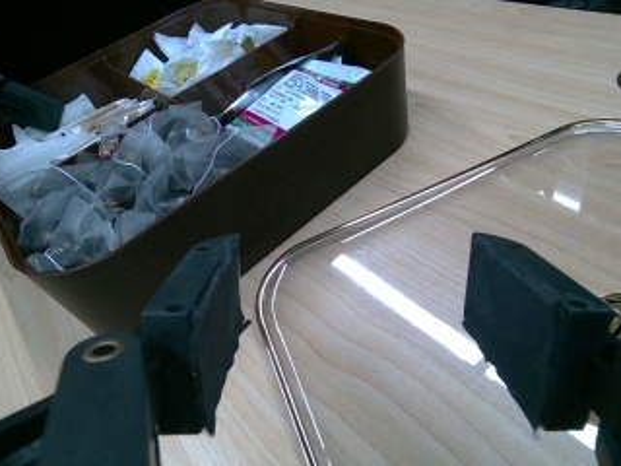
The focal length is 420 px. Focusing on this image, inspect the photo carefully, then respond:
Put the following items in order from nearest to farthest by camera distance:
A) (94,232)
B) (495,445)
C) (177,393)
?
(177,393) → (495,445) → (94,232)

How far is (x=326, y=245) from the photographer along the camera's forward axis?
24.2 cm

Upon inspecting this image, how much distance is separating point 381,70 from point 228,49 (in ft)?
0.494

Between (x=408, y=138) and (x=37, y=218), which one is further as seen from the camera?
(x=408, y=138)

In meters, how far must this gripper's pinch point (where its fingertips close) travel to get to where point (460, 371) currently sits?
0.099

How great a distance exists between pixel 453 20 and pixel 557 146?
21.0 centimetres

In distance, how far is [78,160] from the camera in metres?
0.270

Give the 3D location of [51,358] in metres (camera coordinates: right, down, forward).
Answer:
(-0.142, 0.069, 0.232)

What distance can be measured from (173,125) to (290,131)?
0.298 ft

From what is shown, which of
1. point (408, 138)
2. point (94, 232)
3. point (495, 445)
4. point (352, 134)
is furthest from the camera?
point (408, 138)

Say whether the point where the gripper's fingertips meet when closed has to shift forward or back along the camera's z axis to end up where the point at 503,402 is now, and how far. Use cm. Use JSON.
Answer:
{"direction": "forward", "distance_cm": 5.3}

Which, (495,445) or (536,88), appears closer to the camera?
(495,445)

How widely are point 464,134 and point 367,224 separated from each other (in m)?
0.100

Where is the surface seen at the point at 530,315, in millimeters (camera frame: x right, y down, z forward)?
(40, 15, 75)

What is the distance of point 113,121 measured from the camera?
28.3 cm

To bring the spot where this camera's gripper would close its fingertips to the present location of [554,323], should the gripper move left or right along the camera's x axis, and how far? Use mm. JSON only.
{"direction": "right", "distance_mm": 29}

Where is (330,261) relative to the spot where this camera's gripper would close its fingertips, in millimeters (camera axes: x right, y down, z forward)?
(1, 9, 121)

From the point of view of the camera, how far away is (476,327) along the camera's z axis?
0.095m

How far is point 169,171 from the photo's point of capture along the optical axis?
0.234 metres

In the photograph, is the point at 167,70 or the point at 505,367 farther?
the point at 167,70

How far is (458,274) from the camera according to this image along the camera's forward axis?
210 millimetres

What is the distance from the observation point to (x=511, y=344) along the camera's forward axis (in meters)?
0.081

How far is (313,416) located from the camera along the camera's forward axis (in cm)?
17.9

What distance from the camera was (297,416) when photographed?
0.590 ft

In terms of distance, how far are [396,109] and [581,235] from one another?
127 mm

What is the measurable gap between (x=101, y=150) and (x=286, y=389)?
179 mm

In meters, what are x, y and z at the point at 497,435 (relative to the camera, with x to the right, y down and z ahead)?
(0.071, 0.077, 0.158)
